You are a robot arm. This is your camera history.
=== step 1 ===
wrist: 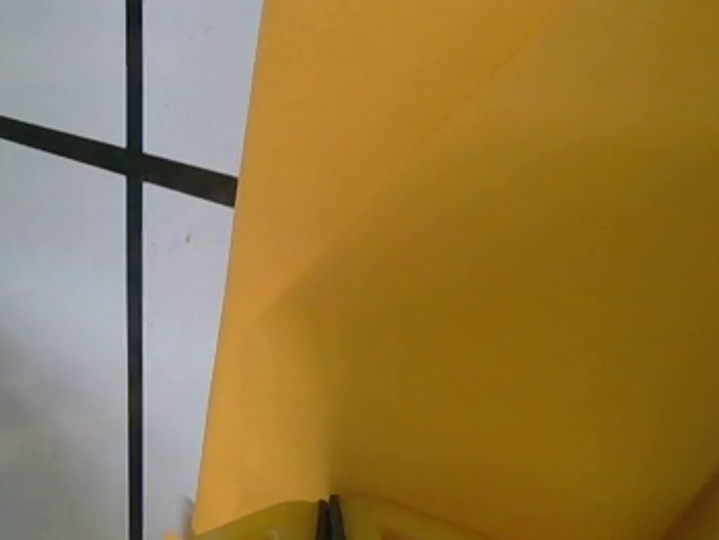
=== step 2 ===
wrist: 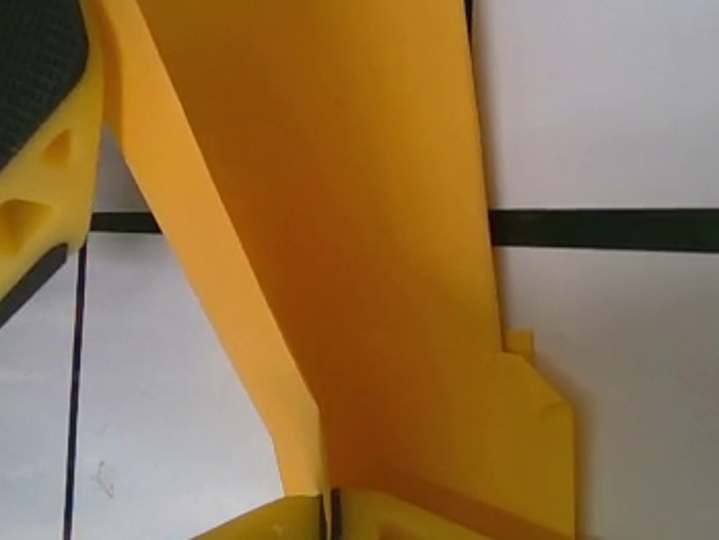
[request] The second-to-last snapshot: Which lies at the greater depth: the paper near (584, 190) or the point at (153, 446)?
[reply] the point at (153, 446)
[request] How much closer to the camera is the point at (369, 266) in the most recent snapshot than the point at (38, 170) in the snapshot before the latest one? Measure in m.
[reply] 0.035m
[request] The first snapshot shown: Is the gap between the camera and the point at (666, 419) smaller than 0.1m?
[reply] yes
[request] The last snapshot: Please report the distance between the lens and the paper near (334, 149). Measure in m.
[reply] ~0.099m
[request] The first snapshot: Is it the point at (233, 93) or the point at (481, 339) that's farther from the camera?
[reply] the point at (233, 93)
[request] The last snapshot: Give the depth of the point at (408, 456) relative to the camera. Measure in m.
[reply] ~0.093m
